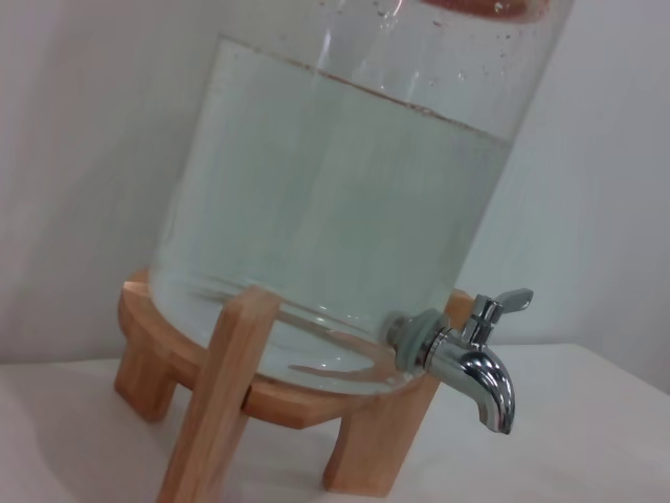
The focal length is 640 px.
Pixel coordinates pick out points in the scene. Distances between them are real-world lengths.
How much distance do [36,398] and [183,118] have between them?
0.186 m

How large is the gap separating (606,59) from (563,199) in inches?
5.88

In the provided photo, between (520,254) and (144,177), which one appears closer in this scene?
(144,177)

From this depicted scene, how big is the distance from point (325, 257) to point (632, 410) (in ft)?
1.885

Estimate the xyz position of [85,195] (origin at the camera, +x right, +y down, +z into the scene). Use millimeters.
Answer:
(-145, -35, 382)

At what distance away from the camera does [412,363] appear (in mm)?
286

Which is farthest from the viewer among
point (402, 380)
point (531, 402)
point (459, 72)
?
point (531, 402)

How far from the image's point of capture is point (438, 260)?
0.286 meters

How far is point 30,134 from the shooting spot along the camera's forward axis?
35.2 cm

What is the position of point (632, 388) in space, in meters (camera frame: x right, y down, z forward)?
(0.374, 0.164, 0.790)

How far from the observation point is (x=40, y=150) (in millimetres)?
357

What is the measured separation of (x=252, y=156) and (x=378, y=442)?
19.1 cm

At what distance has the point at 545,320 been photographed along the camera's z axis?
800mm

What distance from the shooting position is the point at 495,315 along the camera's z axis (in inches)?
10.98

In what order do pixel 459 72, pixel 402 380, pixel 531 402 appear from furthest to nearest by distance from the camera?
1. pixel 531 402
2. pixel 402 380
3. pixel 459 72

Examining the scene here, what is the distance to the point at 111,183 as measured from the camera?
388mm

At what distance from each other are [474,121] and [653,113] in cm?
56.4

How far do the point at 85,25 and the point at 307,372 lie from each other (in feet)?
0.730

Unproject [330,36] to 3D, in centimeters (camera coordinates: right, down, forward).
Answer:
(0.1, -8.7, 25.4)

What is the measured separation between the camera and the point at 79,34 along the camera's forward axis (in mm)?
345

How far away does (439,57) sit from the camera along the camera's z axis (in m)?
0.259

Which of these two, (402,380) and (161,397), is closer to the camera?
(402,380)

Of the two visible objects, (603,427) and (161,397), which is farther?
(603,427)
